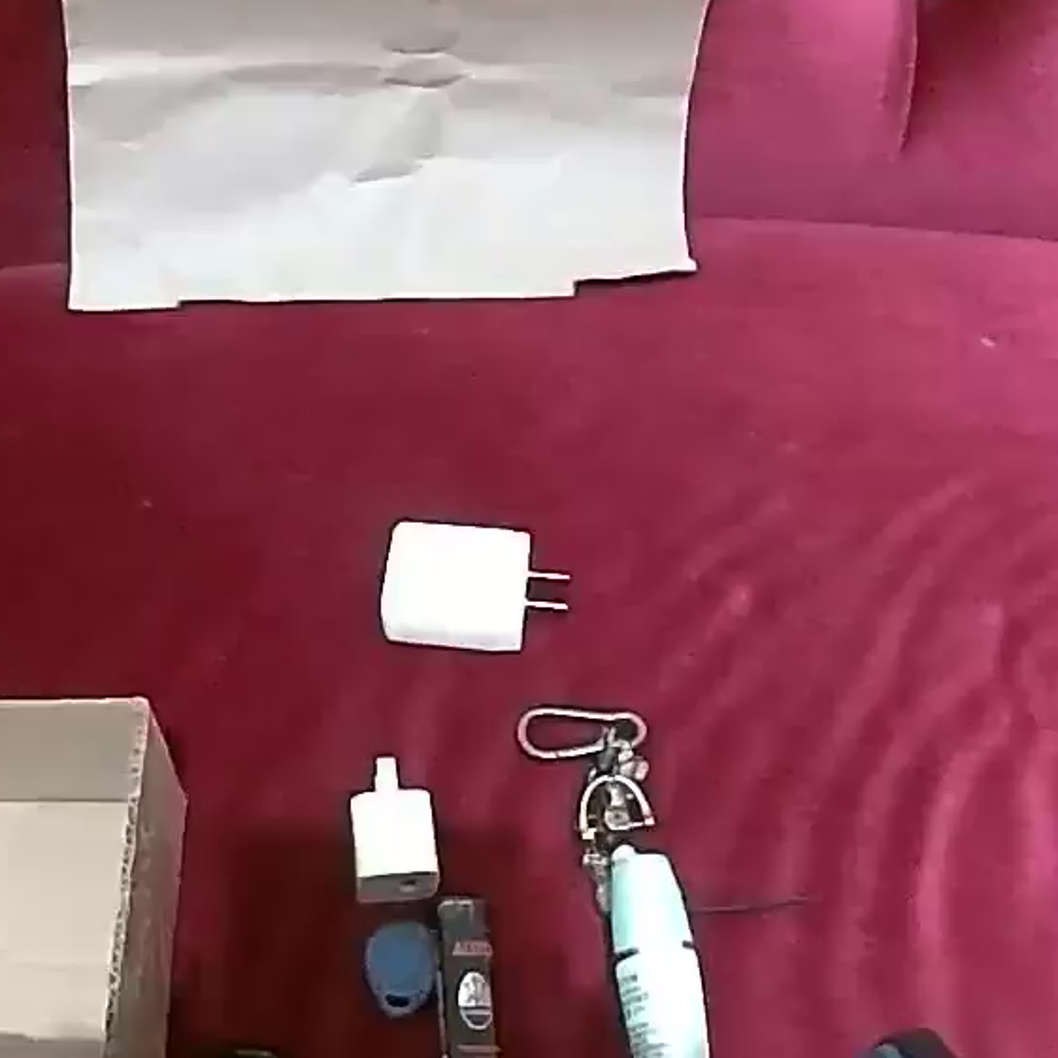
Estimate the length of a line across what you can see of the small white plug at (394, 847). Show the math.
Actual size ~ 4.9 cm
Opposite edges: (387, 758), (399, 901)
Size in pixels = sqrt((399 - 387)**2 + (901 - 758)**2) = 144 px
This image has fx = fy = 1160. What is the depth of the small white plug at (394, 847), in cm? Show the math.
Distance from the camera = focal length * actual size / size in pixels = 1160 * 4.9 / 144 = 39.5 cm
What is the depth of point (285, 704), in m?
0.426
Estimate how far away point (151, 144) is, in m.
0.512
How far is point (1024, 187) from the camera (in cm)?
53.8
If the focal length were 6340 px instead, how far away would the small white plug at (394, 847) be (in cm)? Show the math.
Distance from the camera = focal length * actual size / size in pixels = 6340 * 4.9 / 144 = 215.7 cm
